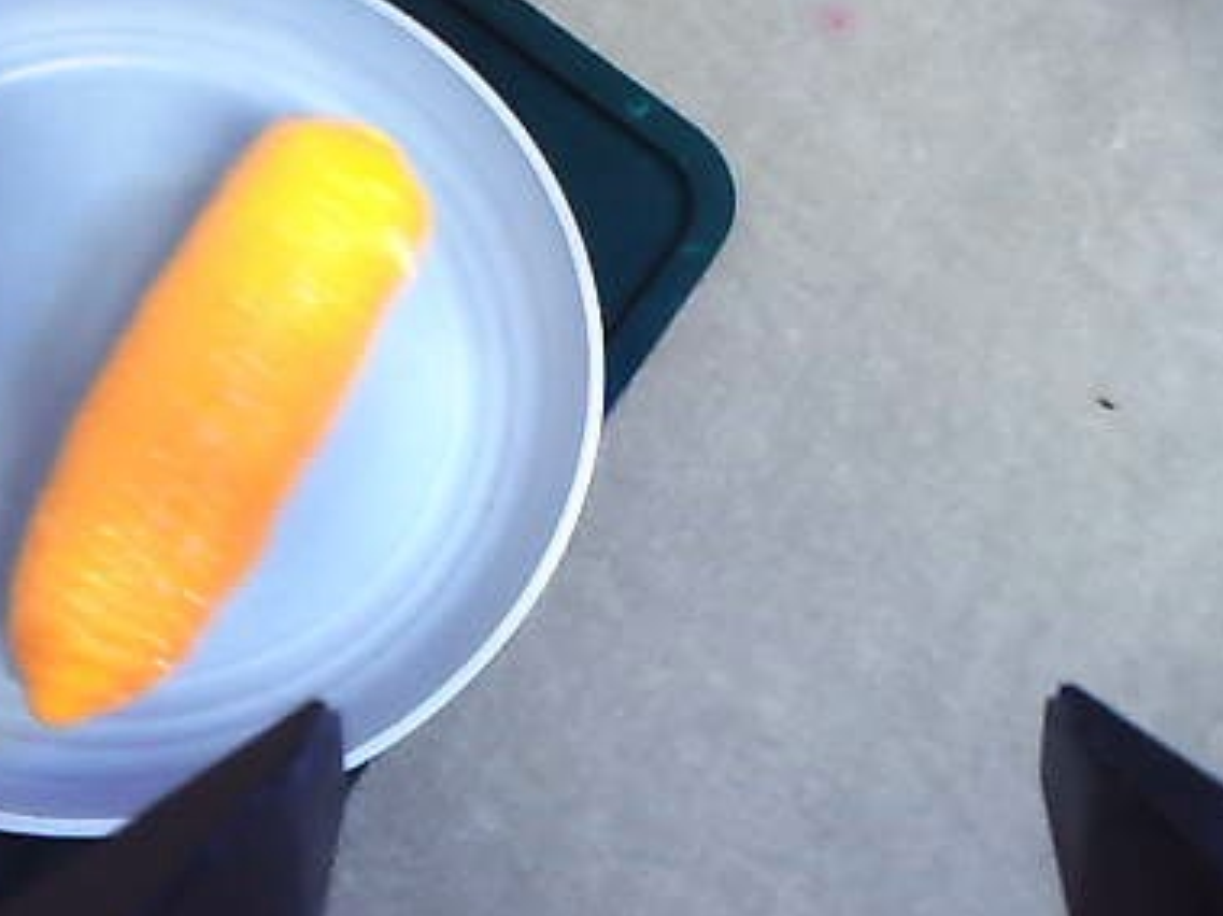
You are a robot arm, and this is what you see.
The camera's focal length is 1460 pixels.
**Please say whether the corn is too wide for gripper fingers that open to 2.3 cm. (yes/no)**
Yes.

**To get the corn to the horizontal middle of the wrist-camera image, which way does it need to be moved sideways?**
Right.

